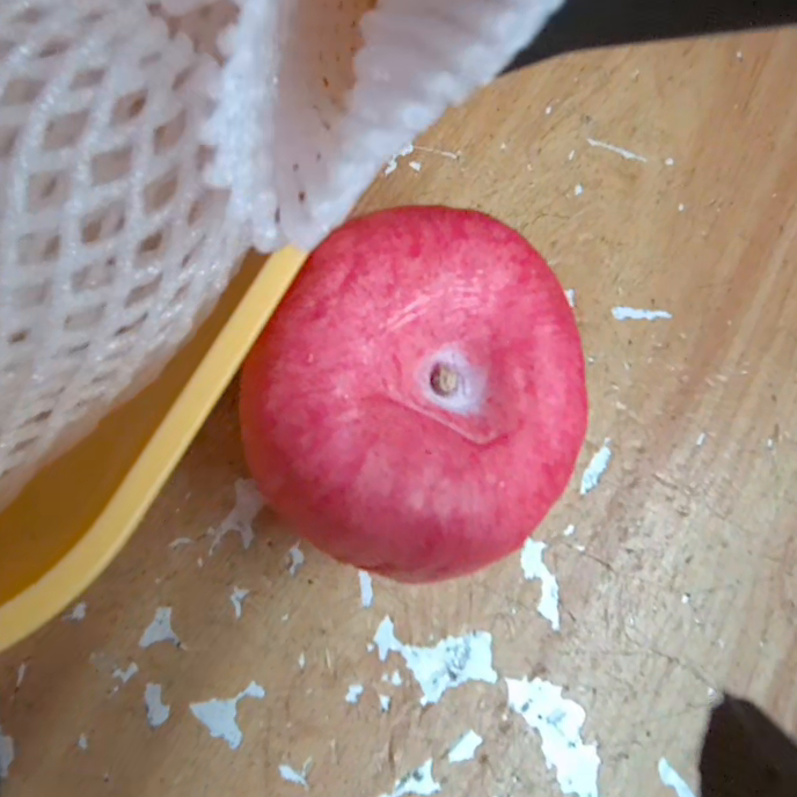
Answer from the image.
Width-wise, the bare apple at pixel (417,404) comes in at 6.2 cm.
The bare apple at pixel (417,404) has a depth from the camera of 14.5 cm.
